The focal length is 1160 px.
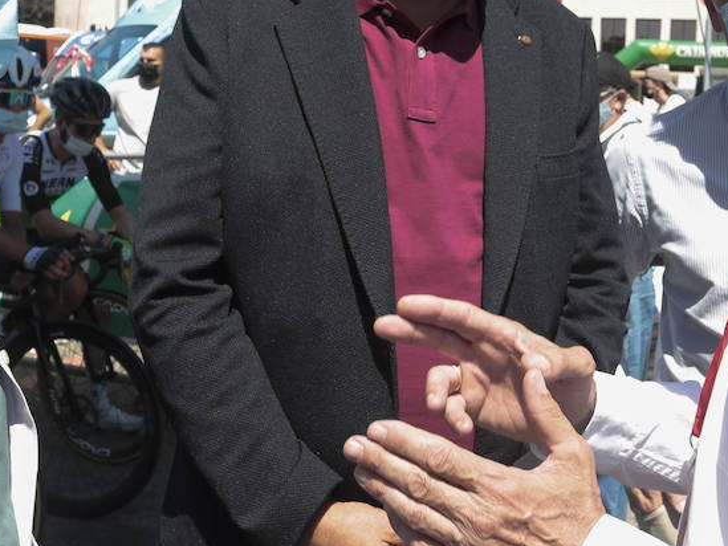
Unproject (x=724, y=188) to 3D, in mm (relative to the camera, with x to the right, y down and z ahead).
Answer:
(935, -220, 3019)

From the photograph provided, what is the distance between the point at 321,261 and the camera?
1813mm

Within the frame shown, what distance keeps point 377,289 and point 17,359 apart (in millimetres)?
4339

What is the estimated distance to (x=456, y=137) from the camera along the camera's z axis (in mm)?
1962

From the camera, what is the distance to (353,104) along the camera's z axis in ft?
6.14

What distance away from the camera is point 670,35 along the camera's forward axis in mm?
57259

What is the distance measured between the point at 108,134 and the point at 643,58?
1089 cm

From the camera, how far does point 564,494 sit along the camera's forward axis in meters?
1.31

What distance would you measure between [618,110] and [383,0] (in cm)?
703

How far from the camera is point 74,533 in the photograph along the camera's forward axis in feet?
17.5

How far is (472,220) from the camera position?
1.95m

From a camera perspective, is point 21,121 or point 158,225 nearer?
point 158,225

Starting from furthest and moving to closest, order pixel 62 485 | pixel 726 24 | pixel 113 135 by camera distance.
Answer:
pixel 113 135 → pixel 62 485 → pixel 726 24

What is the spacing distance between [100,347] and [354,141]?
4.02m

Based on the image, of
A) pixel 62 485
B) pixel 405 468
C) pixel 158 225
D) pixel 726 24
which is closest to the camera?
pixel 405 468

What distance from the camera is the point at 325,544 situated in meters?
1.74

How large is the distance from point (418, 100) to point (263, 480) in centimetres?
69

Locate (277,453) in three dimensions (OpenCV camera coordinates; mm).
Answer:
(-130, 271, 1754)

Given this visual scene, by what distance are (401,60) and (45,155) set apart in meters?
4.62

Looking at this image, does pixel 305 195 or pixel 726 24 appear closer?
pixel 305 195

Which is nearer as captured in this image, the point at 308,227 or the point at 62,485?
the point at 308,227

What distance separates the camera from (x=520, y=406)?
5.23 ft

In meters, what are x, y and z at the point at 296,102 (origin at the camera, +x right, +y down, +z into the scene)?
(-0.11, -0.28, 1.86)
